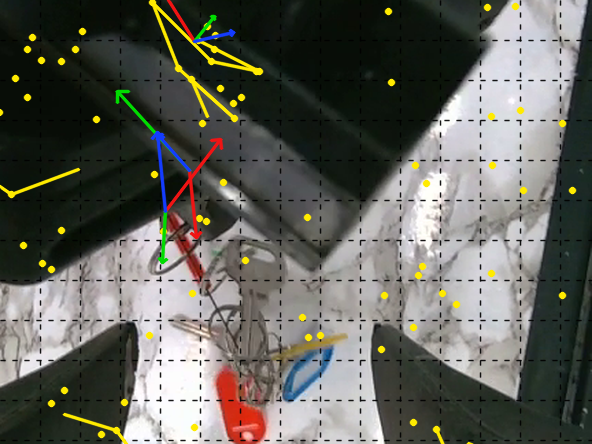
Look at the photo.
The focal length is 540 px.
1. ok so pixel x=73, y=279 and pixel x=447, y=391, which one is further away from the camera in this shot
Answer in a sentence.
Pixel x=73, y=279 is further.
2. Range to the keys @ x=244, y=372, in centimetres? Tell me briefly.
Around 28.8 cm.
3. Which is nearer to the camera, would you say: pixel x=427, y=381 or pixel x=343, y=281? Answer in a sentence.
The nearer one is pixel x=427, y=381.
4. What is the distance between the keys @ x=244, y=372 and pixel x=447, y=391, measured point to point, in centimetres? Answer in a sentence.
I get 20.8 cm.
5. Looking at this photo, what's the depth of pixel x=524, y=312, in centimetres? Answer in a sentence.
Its depth is about 30.3 cm.
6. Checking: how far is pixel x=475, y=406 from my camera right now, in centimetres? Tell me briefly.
Depth: 8.7 cm.
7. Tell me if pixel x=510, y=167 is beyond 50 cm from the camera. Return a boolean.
False
